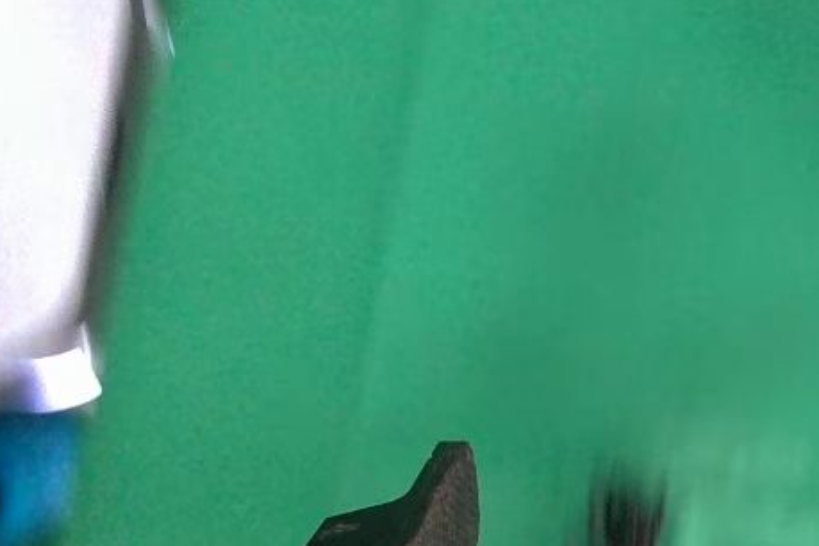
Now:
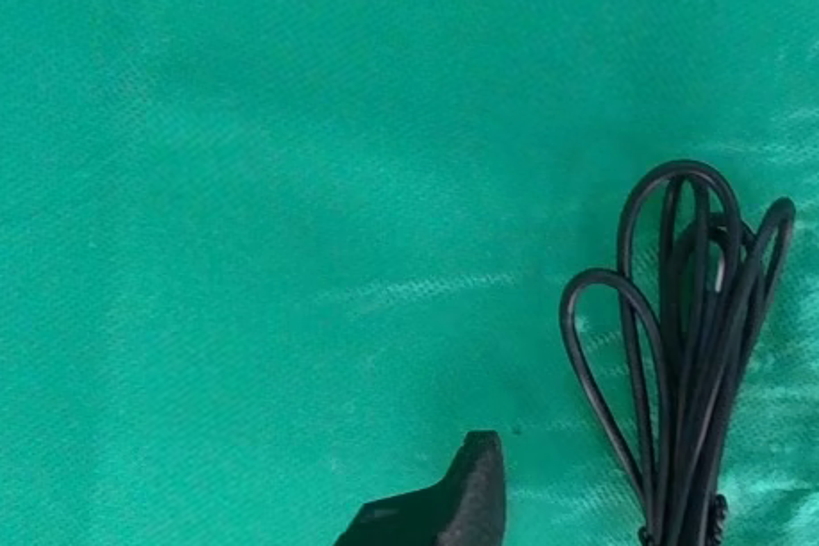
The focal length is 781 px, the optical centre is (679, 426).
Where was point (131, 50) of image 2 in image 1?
[341, 450]
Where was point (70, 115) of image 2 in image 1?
[310, 481]
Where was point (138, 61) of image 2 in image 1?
[344, 454]
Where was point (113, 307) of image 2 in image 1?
out of view
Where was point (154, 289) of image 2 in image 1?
out of view
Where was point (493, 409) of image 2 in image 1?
out of view
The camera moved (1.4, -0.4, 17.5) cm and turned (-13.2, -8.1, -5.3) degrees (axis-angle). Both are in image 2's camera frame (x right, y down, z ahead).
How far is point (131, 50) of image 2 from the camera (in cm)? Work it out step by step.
Match in image 1: (341, 450)
Lens distortion: small
With the camera's turn undone = (341, 450) rotated by (13.2, 8.1, 5.3) degrees = (467, 245)
Shift in x = 467 - 131 = 336 px
Pixels from centre = 467 - 679 = -212 px
Depth = (focal length * move right - pixels from centre * move ahead) / shift = (781 * 1.4 - (-212) * 17.5) / 336 = (1093.4 - (-3710)) / 336 = 4803.4 / 336 = 14.3 cm
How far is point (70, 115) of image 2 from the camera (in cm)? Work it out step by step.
Match in image 1: (310, 481)
Lens distortion: too large to triangulate
Estimated depth ~ 14.3 cm
